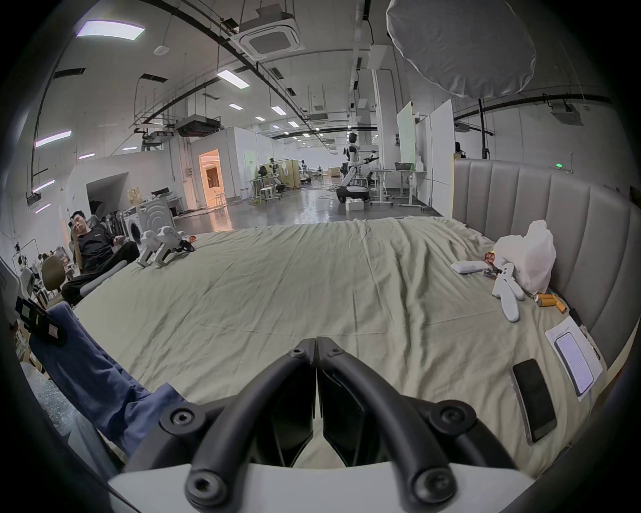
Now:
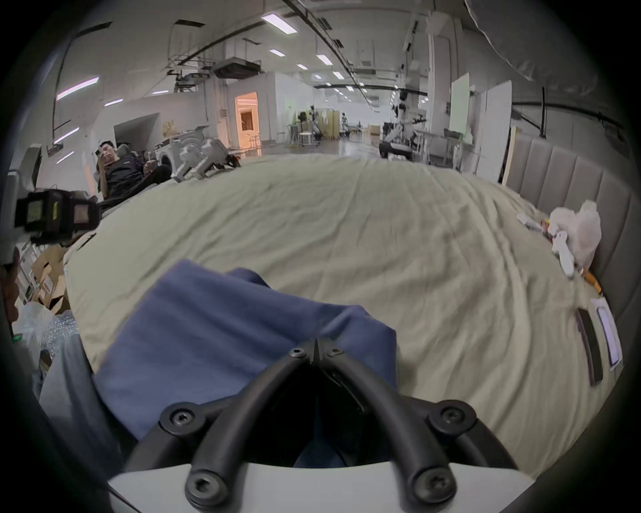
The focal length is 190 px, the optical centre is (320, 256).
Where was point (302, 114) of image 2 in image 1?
[263, 169]
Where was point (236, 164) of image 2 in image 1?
[190, 248]
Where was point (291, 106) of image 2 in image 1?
[252, 160]
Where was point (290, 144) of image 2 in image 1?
[254, 199]
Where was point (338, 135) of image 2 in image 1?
[299, 184]
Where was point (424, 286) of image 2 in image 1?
hidden
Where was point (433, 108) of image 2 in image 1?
[383, 143]
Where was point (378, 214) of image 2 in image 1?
[285, 317]
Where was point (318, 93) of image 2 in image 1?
[277, 144]
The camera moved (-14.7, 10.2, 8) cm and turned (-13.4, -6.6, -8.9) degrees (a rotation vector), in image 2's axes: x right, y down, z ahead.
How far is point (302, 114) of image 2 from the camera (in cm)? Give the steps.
Match in image 1: (263, 169)
Lens distortion: too large to triangulate
Depth ≈ 491.5 cm
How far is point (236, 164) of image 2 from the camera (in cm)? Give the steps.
Match in image 1: (190, 248)
Lens distortion: too large to triangulate
Depth ≈ 79.1 cm
